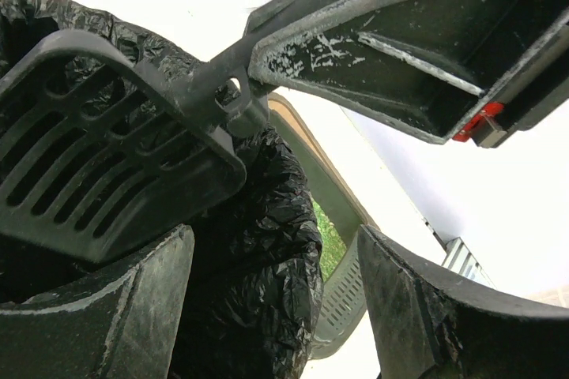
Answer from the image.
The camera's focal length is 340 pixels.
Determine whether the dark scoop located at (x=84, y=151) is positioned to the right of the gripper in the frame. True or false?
false

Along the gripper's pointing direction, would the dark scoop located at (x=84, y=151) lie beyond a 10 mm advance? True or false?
true

